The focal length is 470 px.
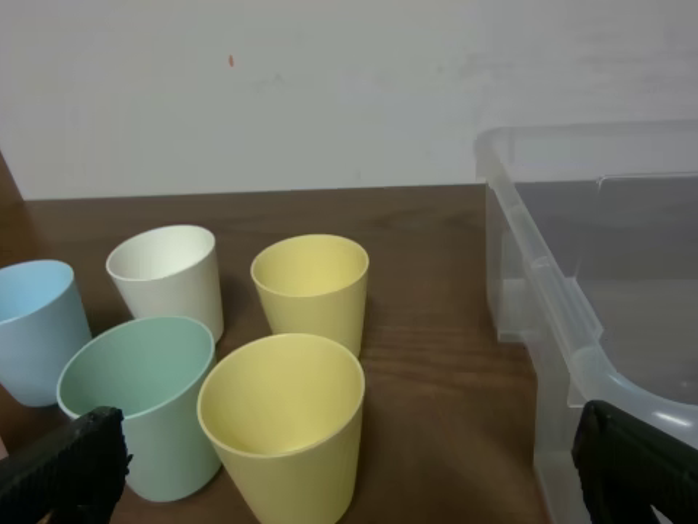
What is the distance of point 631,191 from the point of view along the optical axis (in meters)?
0.34

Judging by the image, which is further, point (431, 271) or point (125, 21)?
point (125, 21)

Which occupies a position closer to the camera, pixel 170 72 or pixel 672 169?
pixel 672 169

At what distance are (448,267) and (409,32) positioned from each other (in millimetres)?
256

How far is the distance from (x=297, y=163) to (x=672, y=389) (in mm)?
447

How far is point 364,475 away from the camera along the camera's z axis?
0.27m

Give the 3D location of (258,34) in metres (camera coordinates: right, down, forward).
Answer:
(-0.099, -0.249, 0.513)

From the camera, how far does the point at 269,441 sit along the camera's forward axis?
25.9 centimetres

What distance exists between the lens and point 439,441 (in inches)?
11.09

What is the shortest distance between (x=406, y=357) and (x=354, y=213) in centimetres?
24.1

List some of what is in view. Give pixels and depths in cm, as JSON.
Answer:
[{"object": "yellow cup", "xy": [284, 422], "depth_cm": 26.2}]

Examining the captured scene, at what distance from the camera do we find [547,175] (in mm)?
342

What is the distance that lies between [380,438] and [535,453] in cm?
8.8

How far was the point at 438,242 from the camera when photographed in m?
0.48

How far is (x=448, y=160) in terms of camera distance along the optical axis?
57.4 centimetres

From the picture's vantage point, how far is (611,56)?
0.50m

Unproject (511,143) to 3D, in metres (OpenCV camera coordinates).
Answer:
(0.113, -0.083, 0.331)
